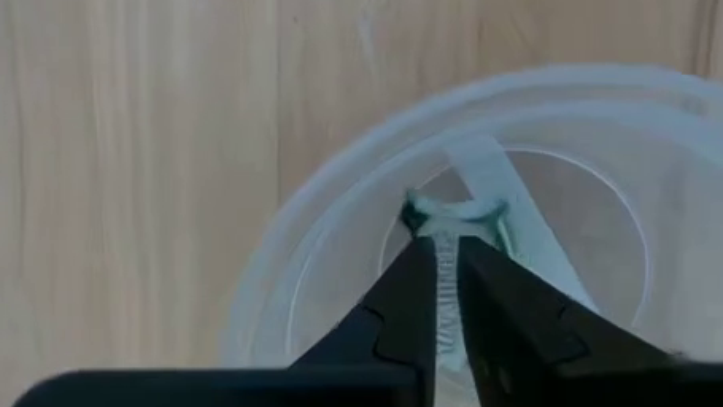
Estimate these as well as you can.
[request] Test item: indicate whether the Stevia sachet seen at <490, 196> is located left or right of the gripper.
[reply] It's right for the Stevia sachet seen at <490, 196>.
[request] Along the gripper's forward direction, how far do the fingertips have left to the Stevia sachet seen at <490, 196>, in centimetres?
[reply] Estimated 1.4 cm.
